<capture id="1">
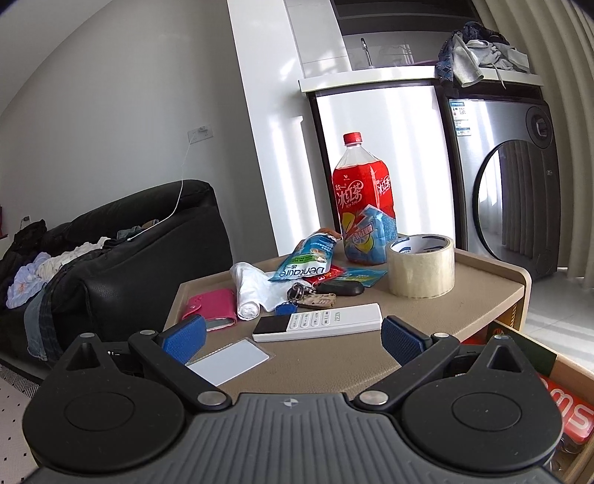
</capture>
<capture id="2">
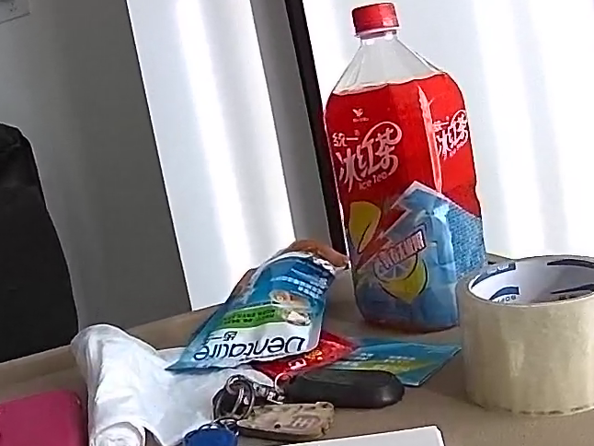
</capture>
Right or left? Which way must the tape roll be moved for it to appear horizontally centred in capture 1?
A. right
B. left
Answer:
B
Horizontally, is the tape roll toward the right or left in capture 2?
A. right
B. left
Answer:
A
